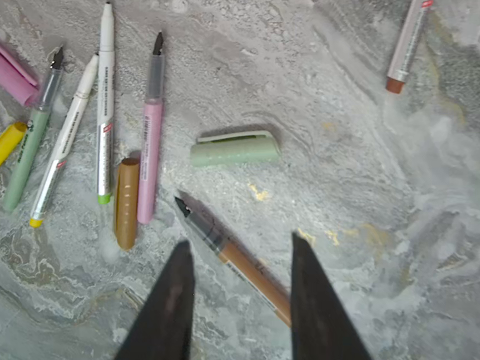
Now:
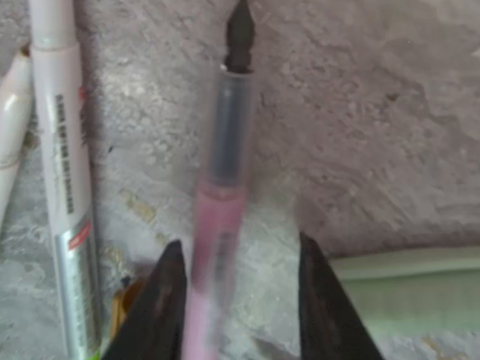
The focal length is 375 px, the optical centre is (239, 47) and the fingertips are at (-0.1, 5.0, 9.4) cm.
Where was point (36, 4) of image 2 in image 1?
[102, 36]
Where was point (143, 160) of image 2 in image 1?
[133, 99]
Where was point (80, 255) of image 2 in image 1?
[107, 138]
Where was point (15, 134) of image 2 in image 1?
[89, 85]
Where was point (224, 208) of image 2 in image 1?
[154, 108]
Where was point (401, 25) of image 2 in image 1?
[217, 42]
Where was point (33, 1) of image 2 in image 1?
[101, 36]
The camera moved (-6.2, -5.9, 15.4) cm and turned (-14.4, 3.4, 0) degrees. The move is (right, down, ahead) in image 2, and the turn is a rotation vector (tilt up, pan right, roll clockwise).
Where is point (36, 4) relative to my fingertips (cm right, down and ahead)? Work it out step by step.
Same point in image 1: (102, 36)
Lens distortion: small
Corrected for the turn = (102, 36) rotated by (14.4, -3.4, 0) degrees = (70, -63)
Parallax in y = -63 − 4 = -67 px
Pixels from centre = -63 − 47 = -110 px
Depth = (focal length × move down − pixels from centre × move ahead) ÷ parallax = (375 × (-5.9) − (-110) × 15.4) ÷ (-67) = (-2212.5 − (-1694)) ÷ (-67) = -518.5 ÷ (-67) = 7.7 cm
Right of the camera = (x − centre x) × depth ÷ focal length = (36 − 239) × 7.7 ÷ 375 = -4.2 cm
Down from the camera = (y − centre y) × depth ÷ focal length = (4 − 47) × 7.7 ÷ 375 = -0.9 cm
Offset = (right, down, depth) − fingertips = (-4.2, -0.9, 7.7) − (-0.1, 5.0, 9.4) = (-4.1, -5.9, -1.7) cm
Would the fingertips close on that exact spot? no
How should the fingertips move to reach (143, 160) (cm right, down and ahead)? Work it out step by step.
Same point in image 1: (133, 99)
Lens distortion: small
Corrected for the turn = (133, 99) rotated by (14.4, -3.4, 0) degrees = (109, 4)
Parallax in y = 4 − 160 = -156 px
Pixels from centre = 4 − 47 = -43 px
Depth = (focal length × move down − pixels from centre × move ahead) ÷ parallax = (375 × (-5.9) − (-43) × 15.4) ÷ (-156) = (-2212.5 − (-662.2)) ÷ (-156) = -1550.3 ÷ (-156) = 9.9 cm
Right of the camera ≈ -2.5 cm
Down from the camera ≈ 2.8 cm
Offset = (right, down, depth) − fingertips = (-2.5, 2.8, 9.9) − (-0.1, 5.0, 9.4) = (-2.4, -2.2, 0.5) cm
Would the fingertips close on that exact spot? maybe
